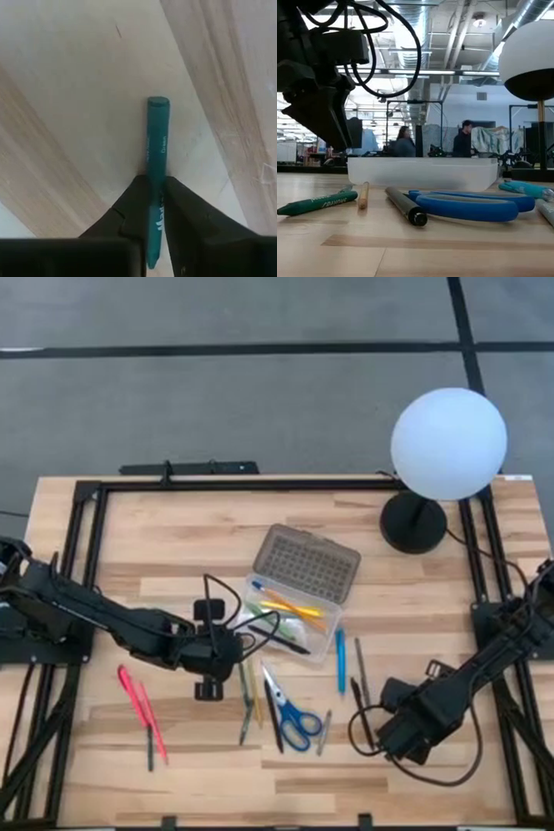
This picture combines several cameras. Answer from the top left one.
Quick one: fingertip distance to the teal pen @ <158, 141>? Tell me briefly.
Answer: Distance from the claw tips to the teal pen @ <158, 141> is estimated at 24 millimeters.
